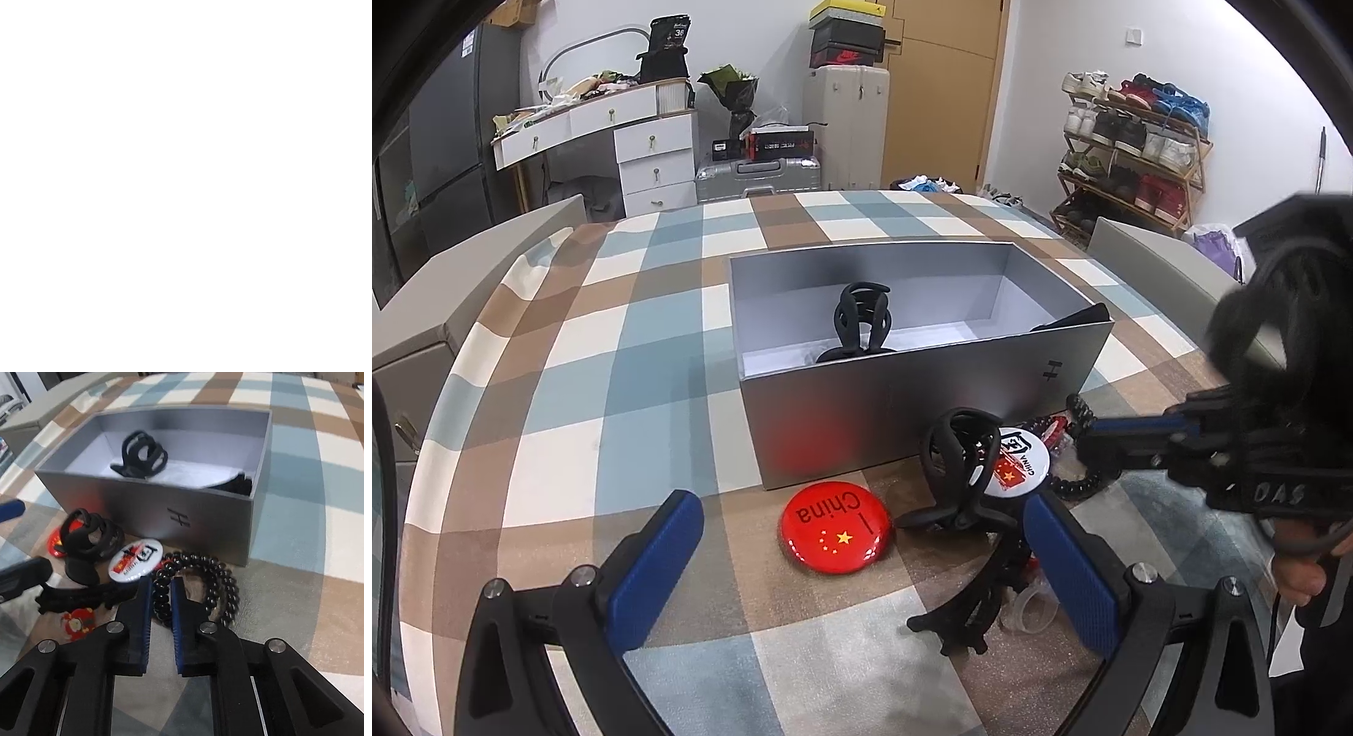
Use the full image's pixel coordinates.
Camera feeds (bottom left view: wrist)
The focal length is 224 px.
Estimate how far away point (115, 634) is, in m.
0.074
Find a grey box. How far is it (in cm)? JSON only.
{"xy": [156, 506], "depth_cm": 13.2}
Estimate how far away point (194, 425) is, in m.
0.178
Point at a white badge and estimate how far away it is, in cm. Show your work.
Location: (136, 558)
Edge pixels: (108, 574), (163, 547)
Size in the image = √((163 - 108)² + (574 - 547)²) = 61 px
Real size ≈ 4.3 cm
Depth = focal length · real size / size in the image = 224 · 4.3 / 61 = 15.8 cm
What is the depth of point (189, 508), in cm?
12.0
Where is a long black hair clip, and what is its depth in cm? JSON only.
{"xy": [83, 594], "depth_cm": 14.6}
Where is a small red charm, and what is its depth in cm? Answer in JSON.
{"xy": [80, 623], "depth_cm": 12.9}
